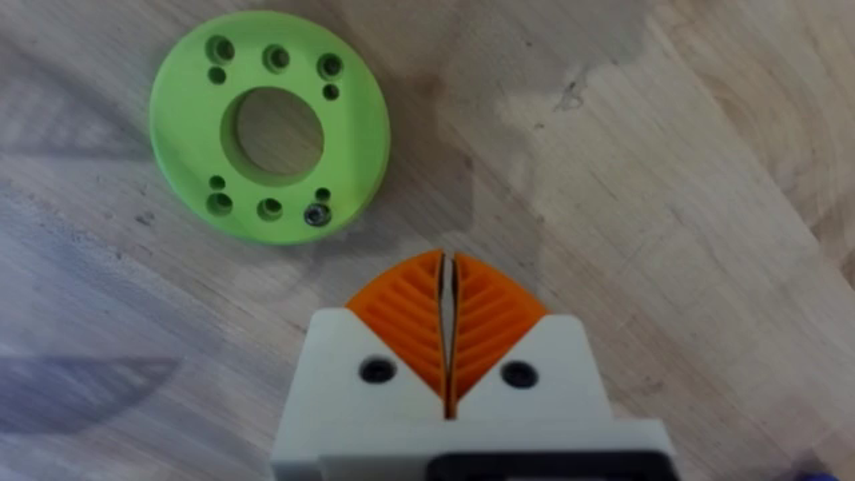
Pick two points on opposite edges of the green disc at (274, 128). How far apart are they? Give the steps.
True size ≈ 8.5 cm
Endpoints: (151, 128), (389, 128)
Apparent size = 389 - 151 = 238 px
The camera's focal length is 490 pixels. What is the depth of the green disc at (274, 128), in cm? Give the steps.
Depth = focal length · true size / apparent size = 490 · 8.5 / 238 = 17.5 cm
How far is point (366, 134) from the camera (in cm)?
18.9
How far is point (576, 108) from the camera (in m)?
0.216
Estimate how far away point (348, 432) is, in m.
0.097
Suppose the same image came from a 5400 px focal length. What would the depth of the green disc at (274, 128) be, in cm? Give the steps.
Depth = focal length · true size / apparent size = 5400 · 8.5 / 238 = 192.9 cm
